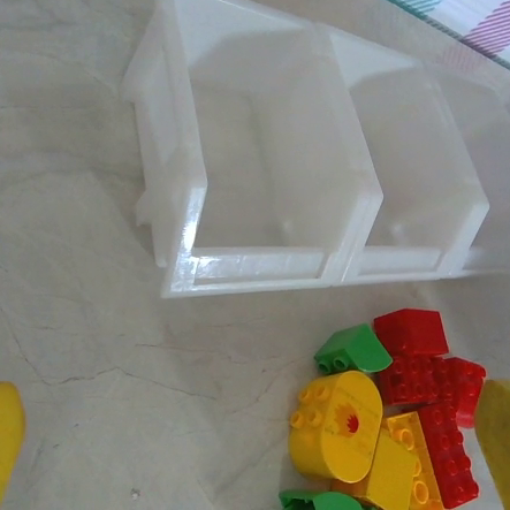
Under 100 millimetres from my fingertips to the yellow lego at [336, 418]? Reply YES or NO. NO
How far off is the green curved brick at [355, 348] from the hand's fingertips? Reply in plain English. From the fingertips, the distance to the green curved brick at [355, 348] comes to 207 millimetres.
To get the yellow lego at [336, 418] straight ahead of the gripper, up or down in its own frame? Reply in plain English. In the gripper's frame, pointing straight at the yellow lego at [336, 418] requires the gripper to move down.
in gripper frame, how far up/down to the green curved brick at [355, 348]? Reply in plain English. For the arm to point straight at the green curved brick at [355, 348], its up/down shift in gripper coordinates is 117 millimetres down.
